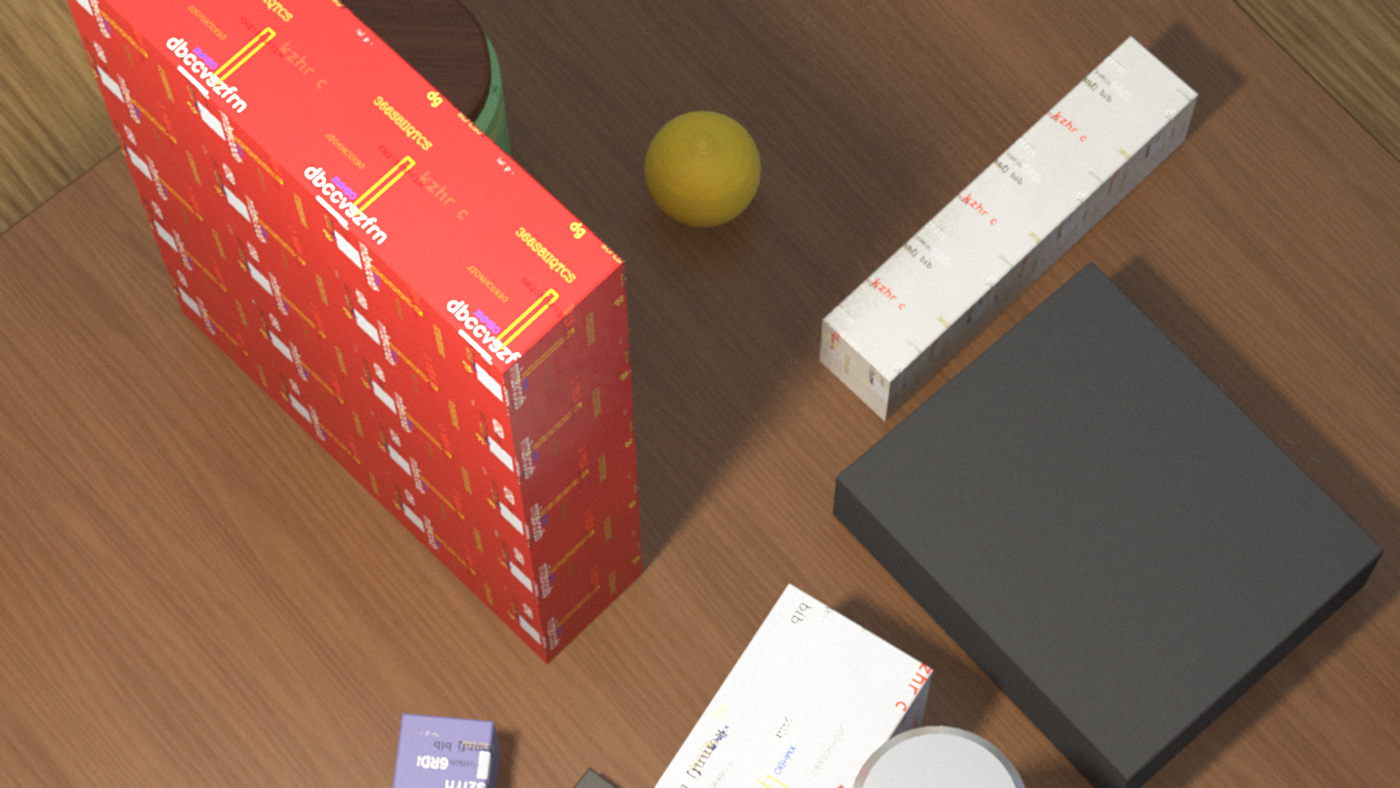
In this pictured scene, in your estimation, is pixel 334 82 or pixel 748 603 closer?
pixel 334 82

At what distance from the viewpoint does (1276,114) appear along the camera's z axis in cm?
148.2

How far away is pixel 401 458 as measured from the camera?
1.317 meters

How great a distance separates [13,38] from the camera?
2.383 m

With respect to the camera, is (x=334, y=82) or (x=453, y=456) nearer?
(x=334, y=82)

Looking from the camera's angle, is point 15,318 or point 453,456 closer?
point 453,456

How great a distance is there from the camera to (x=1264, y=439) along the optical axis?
54.24 inches

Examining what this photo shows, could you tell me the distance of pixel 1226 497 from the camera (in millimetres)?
1369

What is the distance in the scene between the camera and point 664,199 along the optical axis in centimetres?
143.4

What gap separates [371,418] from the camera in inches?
51.42

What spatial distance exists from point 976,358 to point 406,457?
0.241m

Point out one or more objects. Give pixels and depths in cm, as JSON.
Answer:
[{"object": "box", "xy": [389, 288], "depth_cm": 113.1}]

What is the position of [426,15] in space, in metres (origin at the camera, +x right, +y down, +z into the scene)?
(-0.110, -0.152, 1.388)

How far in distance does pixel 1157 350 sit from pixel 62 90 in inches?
46.19

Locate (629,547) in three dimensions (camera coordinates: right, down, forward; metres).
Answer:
(-0.028, 0.061, 1.362)

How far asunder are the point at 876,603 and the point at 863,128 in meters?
0.213

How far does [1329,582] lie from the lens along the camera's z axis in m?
1.356

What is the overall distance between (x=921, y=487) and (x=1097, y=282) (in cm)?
11.5
